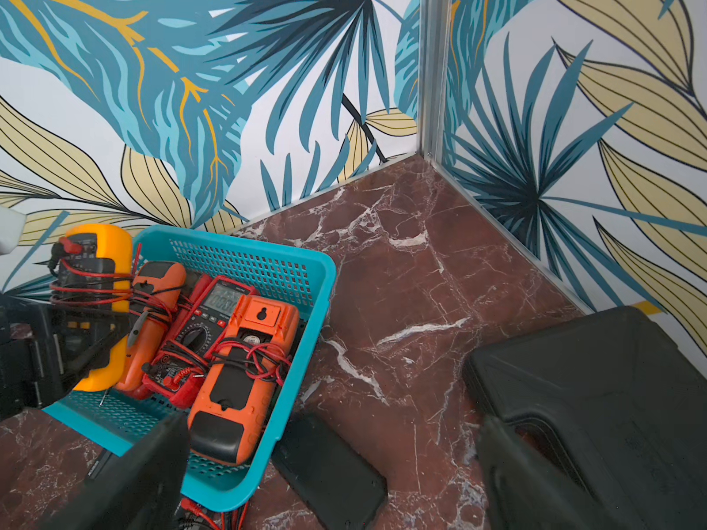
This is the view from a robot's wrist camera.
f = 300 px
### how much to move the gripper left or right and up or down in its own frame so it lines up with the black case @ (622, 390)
The gripper should go 0.271 m right and 0.135 m down.

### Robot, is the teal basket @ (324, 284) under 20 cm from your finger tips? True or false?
false

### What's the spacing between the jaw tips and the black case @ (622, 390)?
It measures 0.331 m.

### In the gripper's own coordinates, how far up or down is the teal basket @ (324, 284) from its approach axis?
It's 0.097 m down.

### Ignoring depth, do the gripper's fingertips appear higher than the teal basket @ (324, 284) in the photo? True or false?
False.

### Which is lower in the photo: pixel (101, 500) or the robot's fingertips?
Pixel (101, 500) is lower in the photo.

